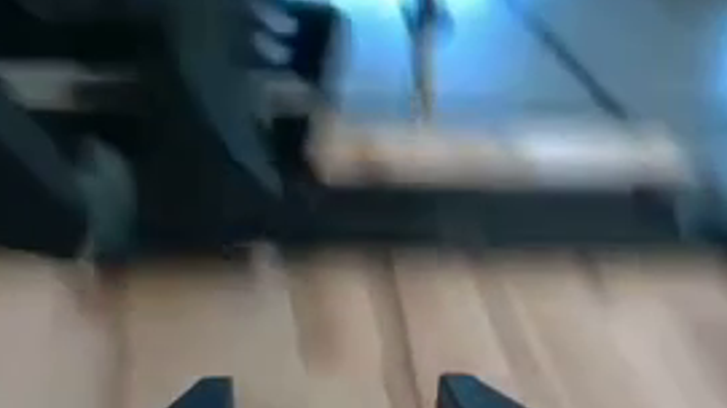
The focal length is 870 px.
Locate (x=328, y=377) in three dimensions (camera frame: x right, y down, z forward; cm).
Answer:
(-1.9, 9.1, 45.2)

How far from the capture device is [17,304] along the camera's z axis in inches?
18.41

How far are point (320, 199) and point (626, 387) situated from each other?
0.221 meters

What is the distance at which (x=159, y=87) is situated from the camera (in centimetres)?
19.9

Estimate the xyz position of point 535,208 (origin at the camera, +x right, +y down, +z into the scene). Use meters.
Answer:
(0.112, 0.004, 0.600)

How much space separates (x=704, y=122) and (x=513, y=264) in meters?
2.633

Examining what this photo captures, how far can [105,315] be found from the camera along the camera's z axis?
47.1 centimetres

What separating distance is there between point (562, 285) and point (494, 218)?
0.064 m

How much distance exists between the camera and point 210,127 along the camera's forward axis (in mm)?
181

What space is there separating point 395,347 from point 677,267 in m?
0.215

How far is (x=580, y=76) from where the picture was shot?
3228 millimetres

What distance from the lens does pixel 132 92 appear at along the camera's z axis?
8.28 inches

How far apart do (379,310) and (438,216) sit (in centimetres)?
9.8

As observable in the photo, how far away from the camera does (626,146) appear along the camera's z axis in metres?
0.707

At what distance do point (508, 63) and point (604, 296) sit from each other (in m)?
2.811

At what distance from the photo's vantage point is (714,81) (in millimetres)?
3318

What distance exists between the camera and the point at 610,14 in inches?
151.17

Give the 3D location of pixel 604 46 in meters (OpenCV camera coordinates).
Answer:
(0.912, -0.597, 3.518)
